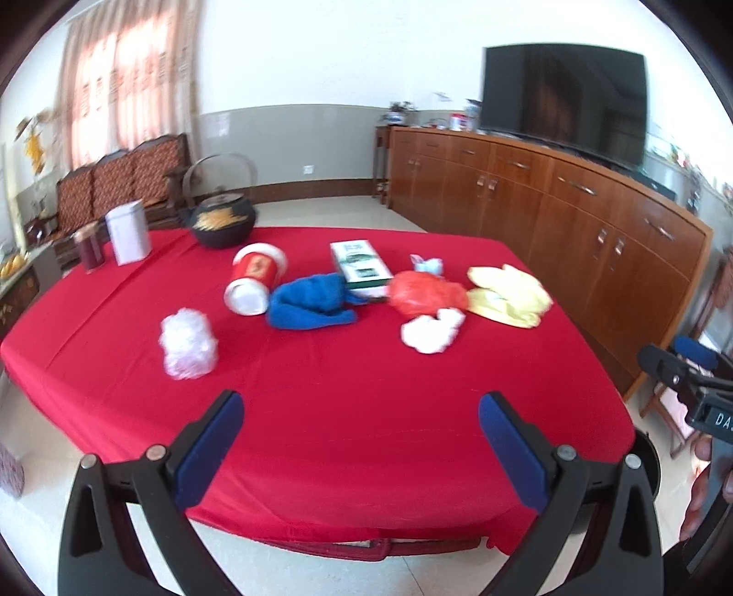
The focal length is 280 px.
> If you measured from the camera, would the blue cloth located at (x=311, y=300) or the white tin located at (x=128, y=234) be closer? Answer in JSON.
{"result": "blue cloth"}
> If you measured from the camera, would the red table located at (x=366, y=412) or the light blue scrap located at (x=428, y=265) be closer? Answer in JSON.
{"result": "red table"}
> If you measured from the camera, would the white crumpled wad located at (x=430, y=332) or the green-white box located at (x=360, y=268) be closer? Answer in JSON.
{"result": "white crumpled wad"}
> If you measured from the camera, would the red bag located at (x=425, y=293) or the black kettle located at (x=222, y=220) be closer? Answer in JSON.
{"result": "red bag"}
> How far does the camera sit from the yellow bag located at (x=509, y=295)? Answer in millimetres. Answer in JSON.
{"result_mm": 341}
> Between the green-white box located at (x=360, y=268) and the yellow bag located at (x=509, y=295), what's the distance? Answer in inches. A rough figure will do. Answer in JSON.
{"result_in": 8}
